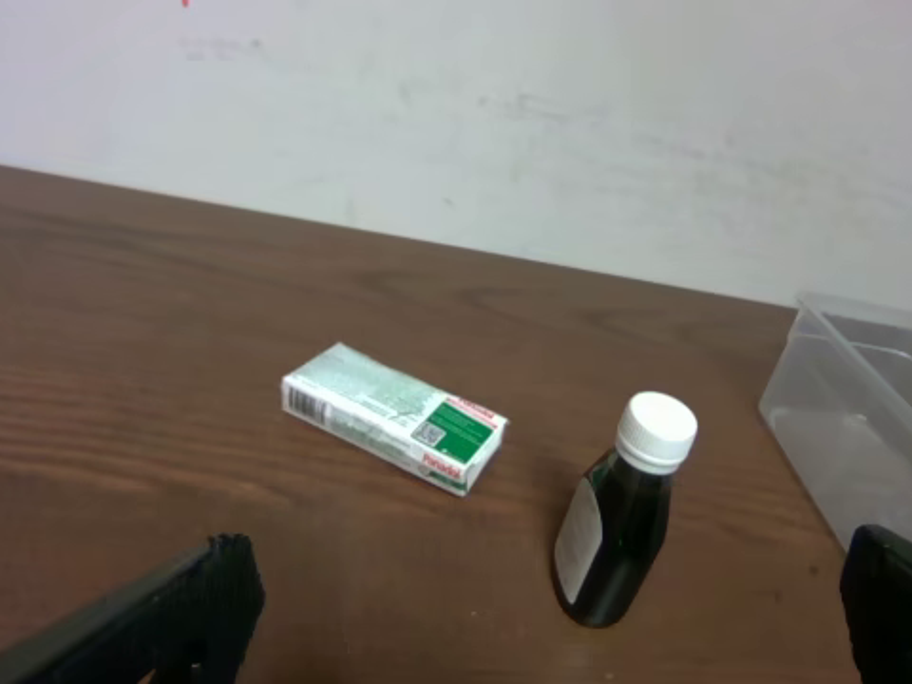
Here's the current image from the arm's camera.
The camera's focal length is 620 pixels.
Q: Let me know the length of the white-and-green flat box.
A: Around 0.124 metres.
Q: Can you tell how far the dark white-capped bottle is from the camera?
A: Around 0.258 metres.
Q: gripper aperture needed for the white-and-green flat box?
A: Around 0.049 metres.
